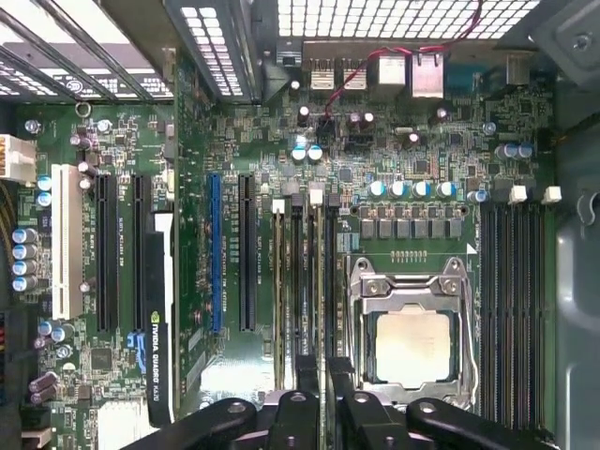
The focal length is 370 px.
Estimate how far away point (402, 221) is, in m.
0.214
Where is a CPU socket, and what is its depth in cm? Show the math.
Position in the image: (411, 327)
Edges: (351, 333), (472, 333)
Size in the image = 472 - 351 = 121 px
True size ≈ 7.2 cm
Depth = focal length × true size / size in the image = 370 × 7.2 / 121 = 22.0 cm
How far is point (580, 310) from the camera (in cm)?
21.1
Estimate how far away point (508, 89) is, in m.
0.206
